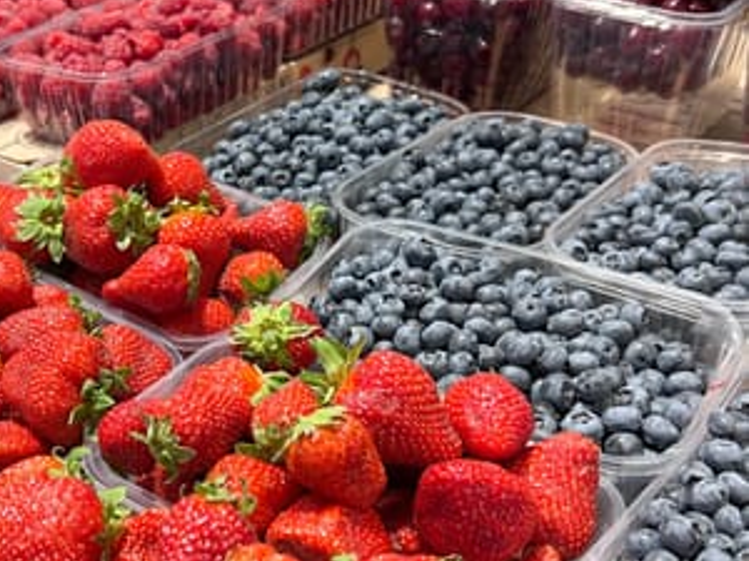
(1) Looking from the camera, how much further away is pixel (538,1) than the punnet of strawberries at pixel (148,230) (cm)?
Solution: 16.5 centimetres
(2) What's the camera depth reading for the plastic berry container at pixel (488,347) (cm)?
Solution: 63.3 centimetres
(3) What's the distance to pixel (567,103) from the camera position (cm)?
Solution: 83.8 centimetres
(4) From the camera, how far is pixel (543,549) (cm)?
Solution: 55.2 centimetres
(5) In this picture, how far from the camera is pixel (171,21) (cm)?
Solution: 86.4 centimetres
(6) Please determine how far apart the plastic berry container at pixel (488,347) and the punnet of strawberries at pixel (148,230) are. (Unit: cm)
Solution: 14.0 centimetres
